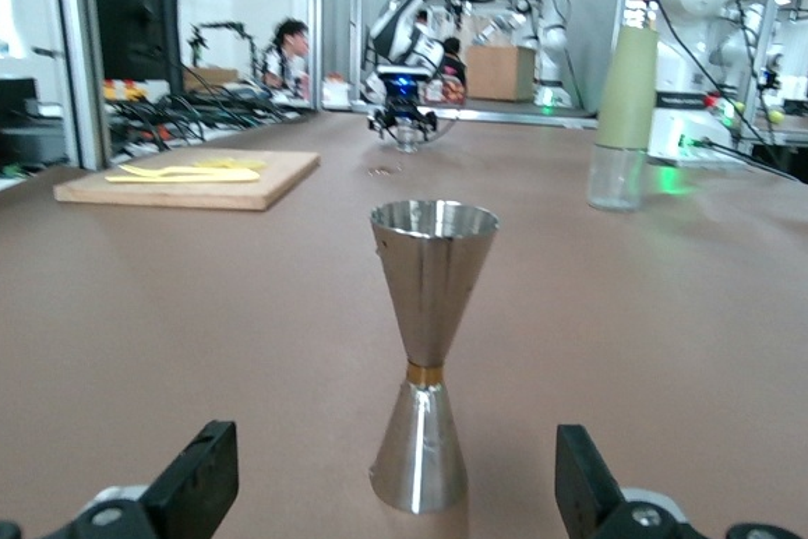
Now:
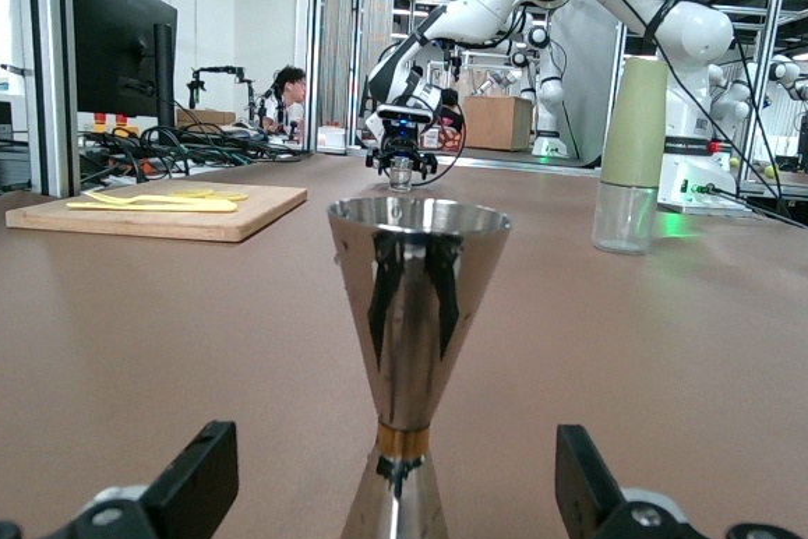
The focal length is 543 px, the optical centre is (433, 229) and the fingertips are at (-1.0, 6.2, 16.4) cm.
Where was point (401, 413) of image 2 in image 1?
[424, 354]
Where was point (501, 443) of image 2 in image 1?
[502, 379]
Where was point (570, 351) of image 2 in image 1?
[562, 304]
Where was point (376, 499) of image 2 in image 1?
[407, 413]
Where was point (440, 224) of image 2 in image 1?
[448, 226]
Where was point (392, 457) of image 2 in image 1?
[418, 384]
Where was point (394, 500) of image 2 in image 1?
[420, 414]
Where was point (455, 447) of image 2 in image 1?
[464, 379]
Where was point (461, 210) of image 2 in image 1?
[463, 210]
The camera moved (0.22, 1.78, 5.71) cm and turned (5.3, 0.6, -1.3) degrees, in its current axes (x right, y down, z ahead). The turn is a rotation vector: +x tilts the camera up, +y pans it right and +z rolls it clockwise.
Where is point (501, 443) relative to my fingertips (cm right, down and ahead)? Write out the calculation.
Match in image 1: (502, 379)
Lens distortion: small
Without the rotation = (502, 379) rotated by (-5.3, -0.6, 1.3) degrees = (494, 436)
Disparity in x = 494 - 501 = -7 px, too small to triangulate
Estimated depth ~ 24.0 cm
Right of the camera = (x - centre x) * depth / focal length = (501 - 433) * 24.0 / 543 = 3.0 cm
Down from the camera = (y - centre y) * depth / focal length = (443 - 229) * 24.0 / 543 = 9.5 cm
Offset = (right, down, depth) - fingertips = (3.0, 9.5, 24.0) - (-1.0, 6.2, 16.4) = (4.0, 3.3, 7.6) cm
Would the fingertips close on that exact spot? no
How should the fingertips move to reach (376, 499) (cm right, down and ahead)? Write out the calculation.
Match in image 1: (407, 413)
Lens distortion: small
Without the rotation = (407, 413) rotated by (-5.3, -0.6, 1.3) degrees = (395, 470)
Disparity in y = 470 - 499 = -29 px
Pixels from centre = 470 - 229 = 241 px
Depth = (focal length * move down - pixels from centre * move ahead) / disparity = (543 * 1.78 - 241 * 5.71) / (-29) = (966.54 - 1376.11) / (-29) = -409.57 / (-29) = 14.1 cm
Right of the camera = (x - centre x) * depth / focal length = (376 - 433) * 14.1 / 543 = -1.5 cm
Down from the camera = (y - centre y) * depth / focal length = (499 - 229) * 14.1 / 543 = 7.0 cm
Offset = (right, down, depth) - fingertips = (-1.5, 7.0, 14.1) - (-1.0, 6.2, 16.4) = (-0.5, 0.8, -2.3) cm
Would the fingertips close on that exact spot? yes
